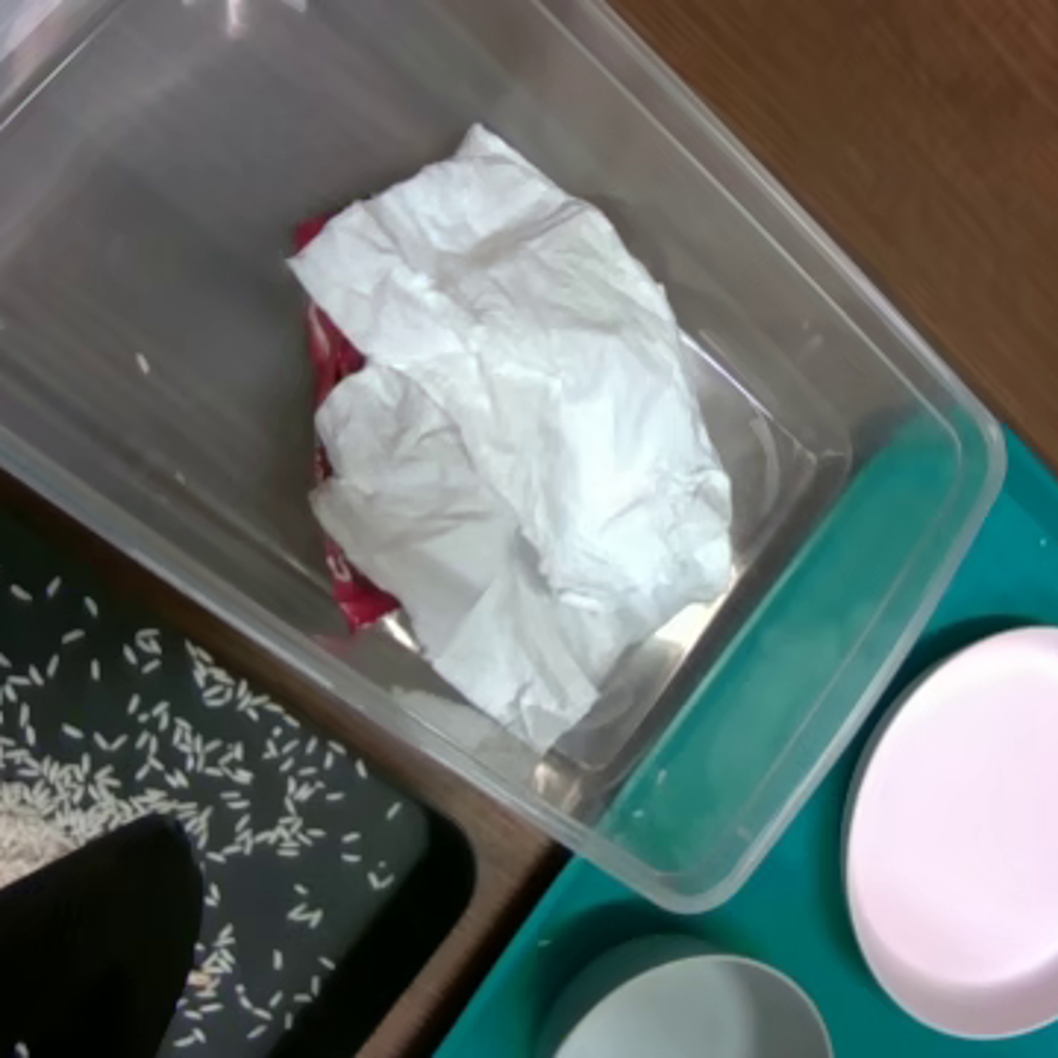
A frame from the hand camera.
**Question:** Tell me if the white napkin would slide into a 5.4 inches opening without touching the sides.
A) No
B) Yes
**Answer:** A

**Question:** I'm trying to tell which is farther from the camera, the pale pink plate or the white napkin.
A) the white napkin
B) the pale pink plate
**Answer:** B

